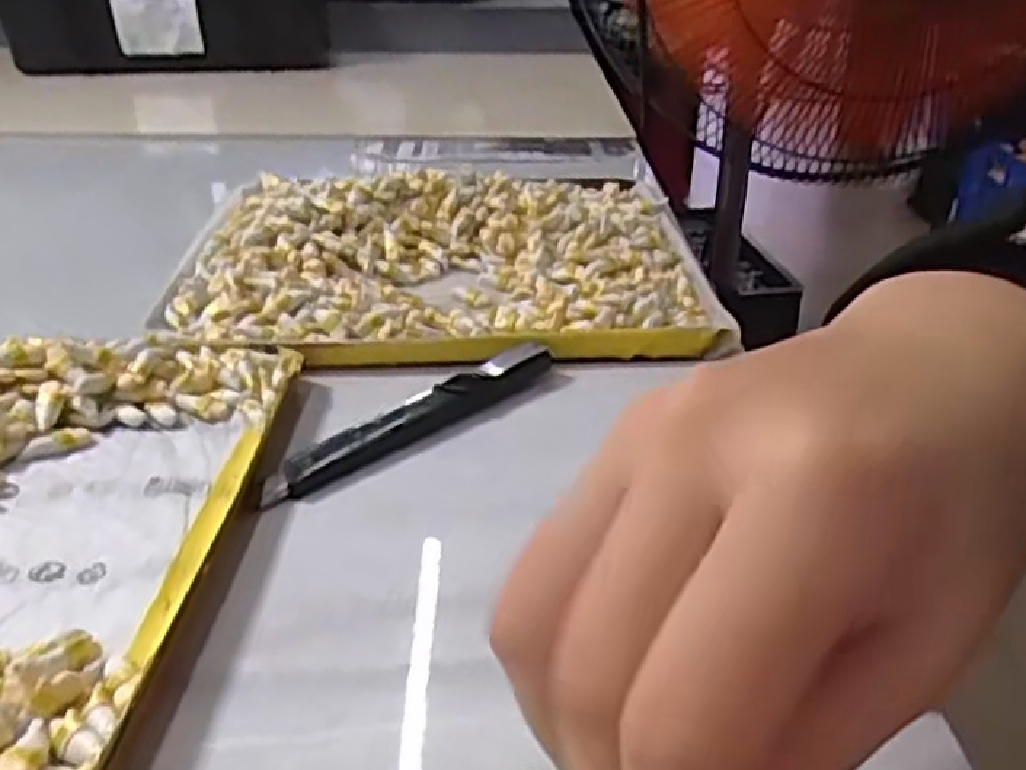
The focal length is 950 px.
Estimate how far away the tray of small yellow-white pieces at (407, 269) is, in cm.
46.0
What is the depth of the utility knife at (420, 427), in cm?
33.3
